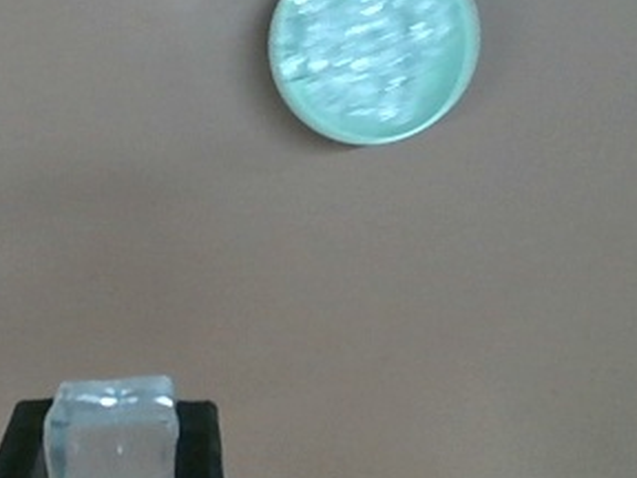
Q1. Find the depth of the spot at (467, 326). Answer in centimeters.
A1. 68.9 centimeters

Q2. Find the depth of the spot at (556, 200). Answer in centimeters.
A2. 67.6 centimeters

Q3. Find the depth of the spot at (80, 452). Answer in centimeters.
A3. 14.2 centimeters

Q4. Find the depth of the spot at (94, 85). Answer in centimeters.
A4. 59.5 centimeters

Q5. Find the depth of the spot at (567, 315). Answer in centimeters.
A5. 70.0 centimeters

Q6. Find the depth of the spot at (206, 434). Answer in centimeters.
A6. 14.8 centimeters

